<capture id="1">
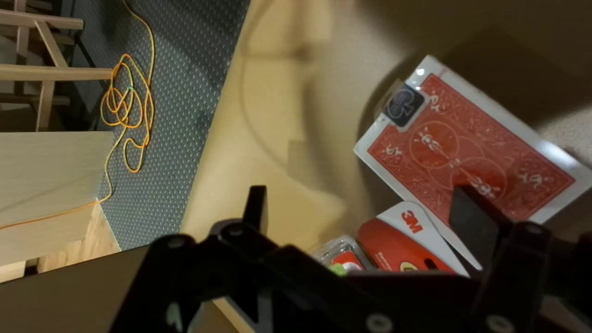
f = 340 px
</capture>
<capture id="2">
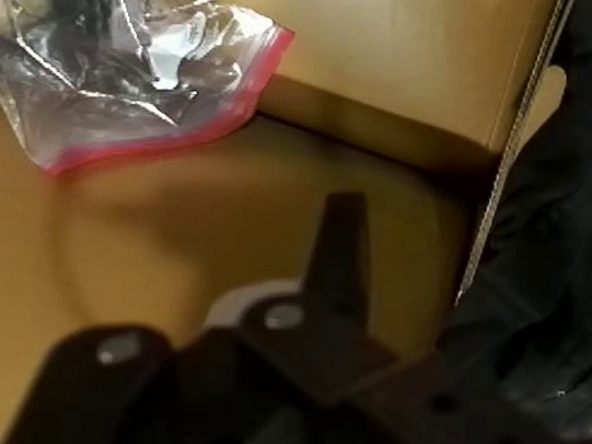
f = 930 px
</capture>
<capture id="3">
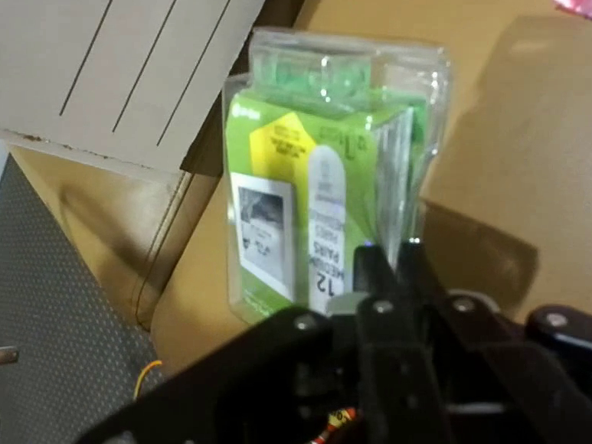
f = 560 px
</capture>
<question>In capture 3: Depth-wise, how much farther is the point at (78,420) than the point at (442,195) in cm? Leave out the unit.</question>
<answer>122.4</answer>
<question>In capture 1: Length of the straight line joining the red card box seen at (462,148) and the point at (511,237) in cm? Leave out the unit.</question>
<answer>6.4</answer>
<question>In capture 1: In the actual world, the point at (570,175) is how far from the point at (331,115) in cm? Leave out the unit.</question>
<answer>15.2</answer>
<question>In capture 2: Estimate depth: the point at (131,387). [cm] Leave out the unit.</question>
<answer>10.6</answer>
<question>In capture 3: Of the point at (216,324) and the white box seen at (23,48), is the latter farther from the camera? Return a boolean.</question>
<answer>false</answer>
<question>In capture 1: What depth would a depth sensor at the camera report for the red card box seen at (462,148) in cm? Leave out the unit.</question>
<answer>17.0</answer>
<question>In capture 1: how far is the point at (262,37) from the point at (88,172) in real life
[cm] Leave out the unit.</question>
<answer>167.0</answer>
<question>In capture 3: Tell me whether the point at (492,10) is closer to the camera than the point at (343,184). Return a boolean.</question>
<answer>false</answer>
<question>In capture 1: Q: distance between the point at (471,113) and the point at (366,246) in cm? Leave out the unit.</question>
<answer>9.9</answer>
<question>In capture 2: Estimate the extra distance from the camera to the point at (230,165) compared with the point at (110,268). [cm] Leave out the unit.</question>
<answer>12.8</answer>
